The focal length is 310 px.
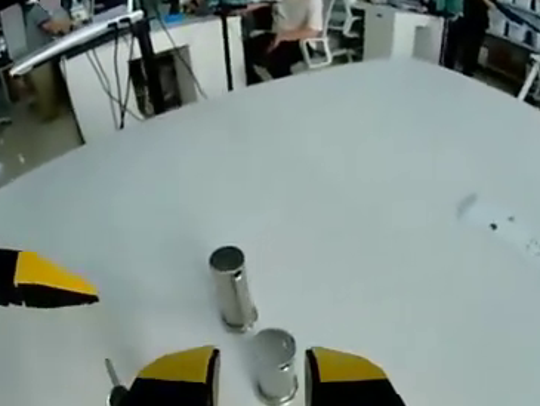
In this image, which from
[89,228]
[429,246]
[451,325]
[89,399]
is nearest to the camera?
[89,399]

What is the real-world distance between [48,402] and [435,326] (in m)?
0.280

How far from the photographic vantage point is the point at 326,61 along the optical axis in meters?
2.264

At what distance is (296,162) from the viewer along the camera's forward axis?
35.9 cm

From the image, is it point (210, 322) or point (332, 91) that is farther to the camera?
point (332, 91)

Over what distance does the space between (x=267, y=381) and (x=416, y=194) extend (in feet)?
0.809

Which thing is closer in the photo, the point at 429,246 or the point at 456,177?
the point at 429,246

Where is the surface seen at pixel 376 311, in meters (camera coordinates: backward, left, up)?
(-0.205, -0.077, -0.076)

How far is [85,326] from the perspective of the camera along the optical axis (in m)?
0.196

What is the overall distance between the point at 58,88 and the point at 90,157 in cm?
322.6

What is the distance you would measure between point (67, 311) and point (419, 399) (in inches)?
10.50

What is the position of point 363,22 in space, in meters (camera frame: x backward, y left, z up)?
(-3.057, -1.099, 2.047)

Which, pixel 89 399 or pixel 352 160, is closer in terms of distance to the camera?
pixel 89 399

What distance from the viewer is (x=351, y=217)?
0.283m

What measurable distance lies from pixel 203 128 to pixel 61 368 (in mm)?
365

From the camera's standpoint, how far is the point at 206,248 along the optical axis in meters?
0.260

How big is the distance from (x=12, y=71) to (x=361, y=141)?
0.562m

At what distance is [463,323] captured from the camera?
18.8 centimetres

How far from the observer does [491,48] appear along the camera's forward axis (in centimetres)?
339.7

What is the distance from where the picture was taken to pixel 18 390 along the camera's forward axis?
144 millimetres

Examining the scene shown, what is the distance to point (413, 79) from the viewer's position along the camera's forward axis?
2.070 feet

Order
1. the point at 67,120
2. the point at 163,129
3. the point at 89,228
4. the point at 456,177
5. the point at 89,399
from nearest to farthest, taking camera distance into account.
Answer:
the point at 89,399 < the point at 89,228 < the point at 456,177 < the point at 163,129 < the point at 67,120

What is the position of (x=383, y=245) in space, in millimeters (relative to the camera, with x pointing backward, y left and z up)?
(-254, -98, -35)
